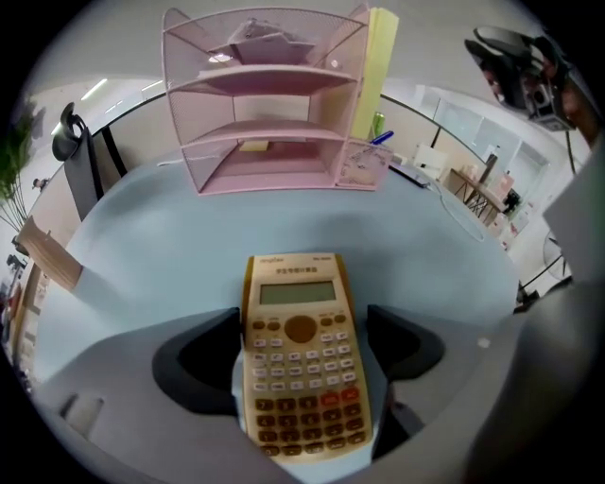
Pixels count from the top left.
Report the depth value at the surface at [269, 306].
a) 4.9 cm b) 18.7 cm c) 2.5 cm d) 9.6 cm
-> d) 9.6 cm
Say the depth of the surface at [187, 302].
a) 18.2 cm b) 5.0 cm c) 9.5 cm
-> c) 9.5 cm
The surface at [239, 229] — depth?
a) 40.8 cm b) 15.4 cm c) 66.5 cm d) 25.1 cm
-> b) 15.4 cm
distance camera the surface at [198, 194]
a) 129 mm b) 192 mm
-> b) 192 mm
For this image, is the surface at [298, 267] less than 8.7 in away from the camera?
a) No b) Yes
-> b) Yes
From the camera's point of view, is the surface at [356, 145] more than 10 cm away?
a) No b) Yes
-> b) Yes
